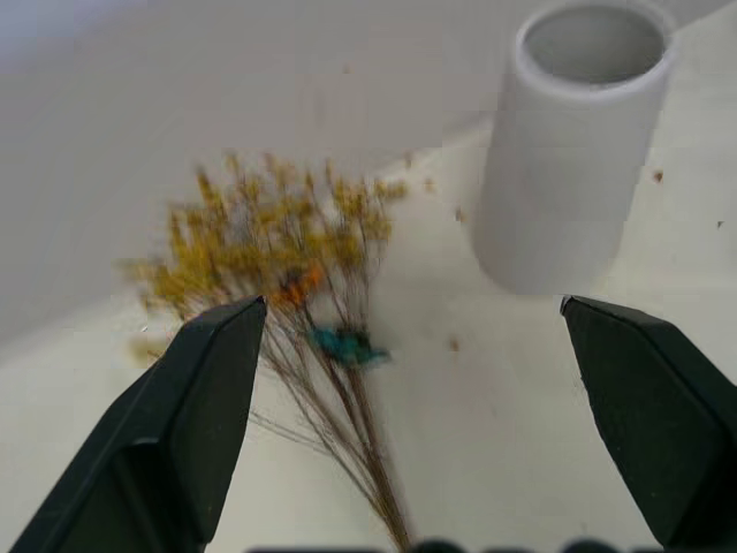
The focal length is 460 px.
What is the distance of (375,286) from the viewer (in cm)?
30.2

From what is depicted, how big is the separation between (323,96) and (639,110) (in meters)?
0.201

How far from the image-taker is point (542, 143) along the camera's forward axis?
181mm

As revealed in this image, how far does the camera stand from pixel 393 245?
31.4 cm

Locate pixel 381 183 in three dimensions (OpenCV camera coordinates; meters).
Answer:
(0.010, -0.072, 0.342)

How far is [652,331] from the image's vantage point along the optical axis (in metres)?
0.076

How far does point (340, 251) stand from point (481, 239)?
97 mm

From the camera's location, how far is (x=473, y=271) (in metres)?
0.294

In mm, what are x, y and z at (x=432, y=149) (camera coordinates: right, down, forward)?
(49, -101, 351)

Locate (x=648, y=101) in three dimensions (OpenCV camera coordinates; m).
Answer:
(0.107, -0.067, 0.170)

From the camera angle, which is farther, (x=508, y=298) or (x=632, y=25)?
(x=508, y=298)

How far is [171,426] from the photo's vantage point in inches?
2.37

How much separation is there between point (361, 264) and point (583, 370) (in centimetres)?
22.2

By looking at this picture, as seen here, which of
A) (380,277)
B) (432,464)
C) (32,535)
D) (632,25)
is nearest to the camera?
(32,535)

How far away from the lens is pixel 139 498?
6.0cm

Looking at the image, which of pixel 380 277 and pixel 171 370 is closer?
pixel 171 370

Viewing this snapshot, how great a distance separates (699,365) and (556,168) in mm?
133

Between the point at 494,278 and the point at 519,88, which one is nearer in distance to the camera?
the point at 519,88

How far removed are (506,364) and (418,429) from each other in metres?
0.063

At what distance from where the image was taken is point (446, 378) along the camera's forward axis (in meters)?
0.265

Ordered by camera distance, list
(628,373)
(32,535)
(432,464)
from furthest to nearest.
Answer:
(432,464), (628,373), (32,535)

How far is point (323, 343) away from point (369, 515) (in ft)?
0.327

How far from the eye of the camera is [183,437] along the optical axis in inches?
2.46
